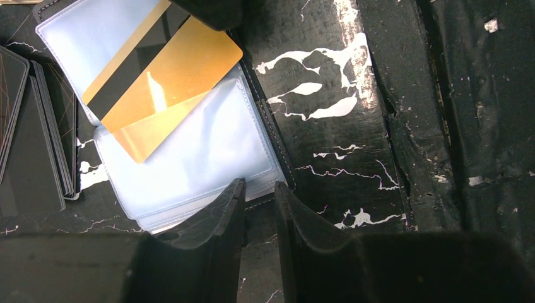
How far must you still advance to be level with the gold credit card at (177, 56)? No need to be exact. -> 5 centimeters
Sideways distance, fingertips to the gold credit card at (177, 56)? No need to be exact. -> left 4 centimeters
